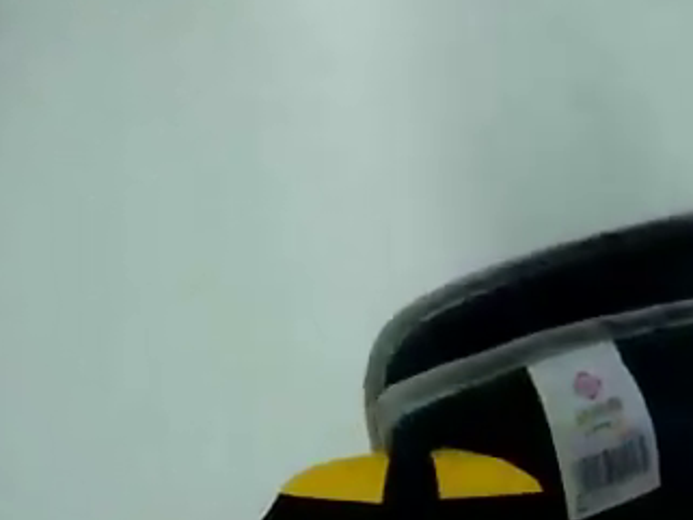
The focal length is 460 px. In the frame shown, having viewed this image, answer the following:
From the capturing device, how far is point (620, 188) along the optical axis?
156 mm

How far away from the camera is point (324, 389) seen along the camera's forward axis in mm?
175

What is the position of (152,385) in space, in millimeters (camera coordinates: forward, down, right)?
(203, 60, -96)

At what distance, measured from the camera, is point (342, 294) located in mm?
183

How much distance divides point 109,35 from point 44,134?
0.311 ft

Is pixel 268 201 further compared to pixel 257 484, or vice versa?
pixel 268 201

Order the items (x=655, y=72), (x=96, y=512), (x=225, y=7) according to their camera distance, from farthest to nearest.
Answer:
(x=225, y=7) → (x=96, y=512) → (x=655, y=72)

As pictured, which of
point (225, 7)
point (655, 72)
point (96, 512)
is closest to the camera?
point (655, 72)

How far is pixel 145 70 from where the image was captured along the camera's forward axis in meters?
0.270

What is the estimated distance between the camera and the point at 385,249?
0.182 m

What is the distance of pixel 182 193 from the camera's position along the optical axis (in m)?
0.226

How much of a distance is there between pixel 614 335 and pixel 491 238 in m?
0.060

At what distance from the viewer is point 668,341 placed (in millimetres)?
124

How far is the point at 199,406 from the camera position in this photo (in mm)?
192

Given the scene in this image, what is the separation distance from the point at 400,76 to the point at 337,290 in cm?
10.3

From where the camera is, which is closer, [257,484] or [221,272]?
[257,484]

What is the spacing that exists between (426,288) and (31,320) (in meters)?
0.255

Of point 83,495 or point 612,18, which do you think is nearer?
point 612,18

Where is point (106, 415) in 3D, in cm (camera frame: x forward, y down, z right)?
(20.9, 8.1, -12.9)

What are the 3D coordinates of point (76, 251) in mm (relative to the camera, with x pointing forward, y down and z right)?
(246, -4, -166)

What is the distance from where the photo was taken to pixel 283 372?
7.19 inches

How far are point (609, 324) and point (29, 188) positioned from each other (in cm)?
37.4

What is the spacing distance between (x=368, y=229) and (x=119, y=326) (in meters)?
0.141
